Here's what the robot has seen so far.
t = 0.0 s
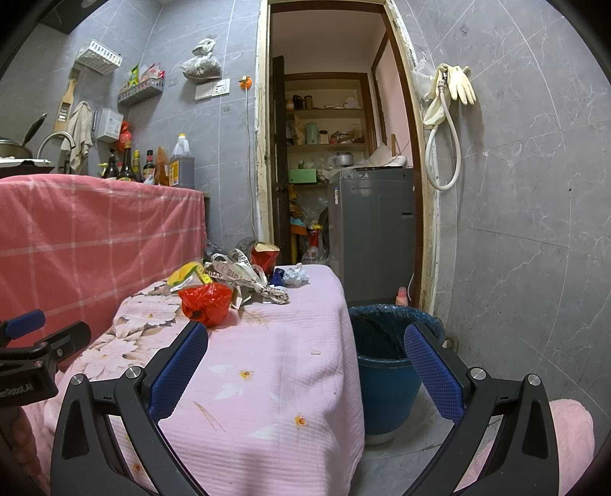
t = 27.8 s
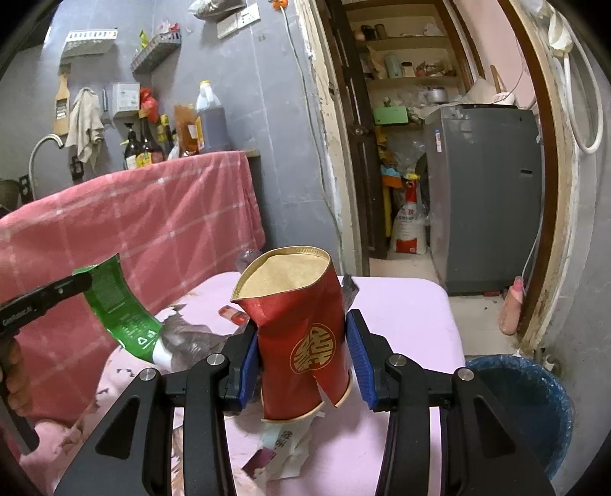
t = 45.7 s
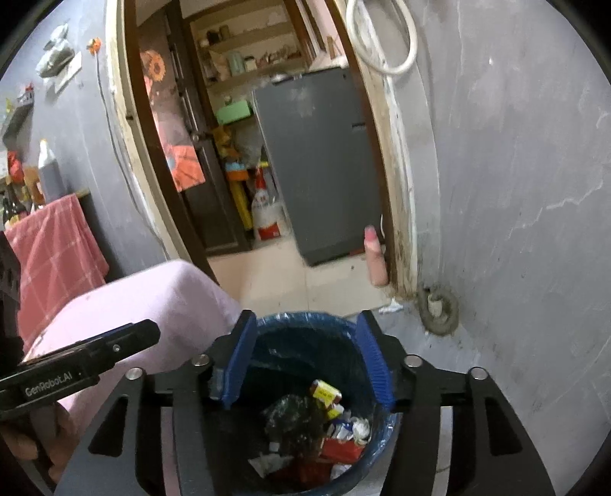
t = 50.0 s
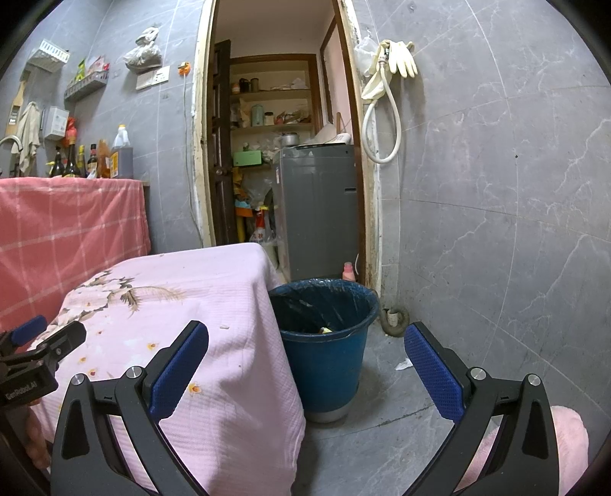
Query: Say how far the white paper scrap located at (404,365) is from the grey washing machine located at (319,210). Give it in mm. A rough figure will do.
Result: 910
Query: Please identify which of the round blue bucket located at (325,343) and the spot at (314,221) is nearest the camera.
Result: round blue bucket located at (325,343)
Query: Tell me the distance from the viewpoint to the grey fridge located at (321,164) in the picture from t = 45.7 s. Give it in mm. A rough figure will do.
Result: 908
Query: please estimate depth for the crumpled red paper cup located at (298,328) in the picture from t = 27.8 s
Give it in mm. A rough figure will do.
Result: 97
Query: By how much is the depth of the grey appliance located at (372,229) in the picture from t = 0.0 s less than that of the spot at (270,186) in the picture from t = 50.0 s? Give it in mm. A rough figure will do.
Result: 737
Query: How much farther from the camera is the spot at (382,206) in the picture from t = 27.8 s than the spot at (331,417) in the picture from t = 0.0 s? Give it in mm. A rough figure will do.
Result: 1156
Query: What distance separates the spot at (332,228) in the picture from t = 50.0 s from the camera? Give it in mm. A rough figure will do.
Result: 1341
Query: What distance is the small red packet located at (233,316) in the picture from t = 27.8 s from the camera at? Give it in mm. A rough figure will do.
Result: 326
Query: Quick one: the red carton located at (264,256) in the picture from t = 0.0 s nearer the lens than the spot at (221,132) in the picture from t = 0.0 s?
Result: Yes.
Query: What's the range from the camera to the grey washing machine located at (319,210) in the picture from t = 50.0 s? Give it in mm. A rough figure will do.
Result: 1303
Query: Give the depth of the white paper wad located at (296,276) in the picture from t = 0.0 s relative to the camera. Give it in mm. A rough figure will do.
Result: 450
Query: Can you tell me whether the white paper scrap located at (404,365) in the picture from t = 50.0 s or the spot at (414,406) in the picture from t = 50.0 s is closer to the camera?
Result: spot at (414,406) in the picture from t = 50.0 s
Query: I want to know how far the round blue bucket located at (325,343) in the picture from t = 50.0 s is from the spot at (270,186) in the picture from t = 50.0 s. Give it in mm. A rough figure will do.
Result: 1811
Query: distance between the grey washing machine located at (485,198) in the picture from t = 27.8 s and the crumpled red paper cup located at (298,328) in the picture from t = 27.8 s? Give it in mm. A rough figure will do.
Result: 991
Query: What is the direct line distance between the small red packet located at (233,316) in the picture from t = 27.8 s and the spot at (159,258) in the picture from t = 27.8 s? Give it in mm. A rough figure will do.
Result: 185
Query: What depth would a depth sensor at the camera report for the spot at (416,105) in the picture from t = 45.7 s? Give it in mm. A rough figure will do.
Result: 473
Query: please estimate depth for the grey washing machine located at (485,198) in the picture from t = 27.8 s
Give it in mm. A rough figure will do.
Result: 713
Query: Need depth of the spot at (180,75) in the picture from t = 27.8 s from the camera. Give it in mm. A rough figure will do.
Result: 620
